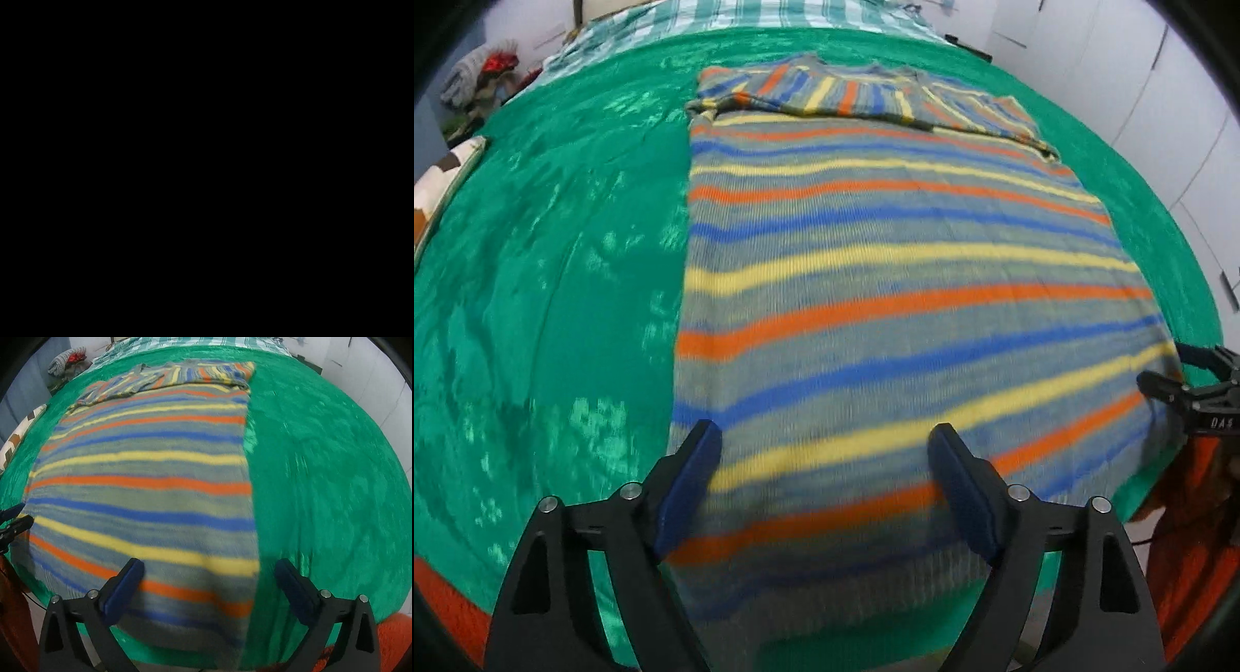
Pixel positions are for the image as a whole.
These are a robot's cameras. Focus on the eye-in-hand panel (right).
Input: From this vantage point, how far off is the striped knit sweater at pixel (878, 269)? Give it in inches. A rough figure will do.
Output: Depth: 5 inches.
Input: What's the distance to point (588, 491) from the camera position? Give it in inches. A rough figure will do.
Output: That's 3 inches.
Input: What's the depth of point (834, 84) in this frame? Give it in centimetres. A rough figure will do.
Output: I'd estimate 25 centimetres.
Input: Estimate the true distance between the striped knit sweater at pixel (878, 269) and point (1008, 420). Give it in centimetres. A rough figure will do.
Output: Around 8 centimetres.
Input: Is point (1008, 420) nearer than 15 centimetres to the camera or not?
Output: Yep.
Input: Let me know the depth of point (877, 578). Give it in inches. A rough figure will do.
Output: 3 inches or so.
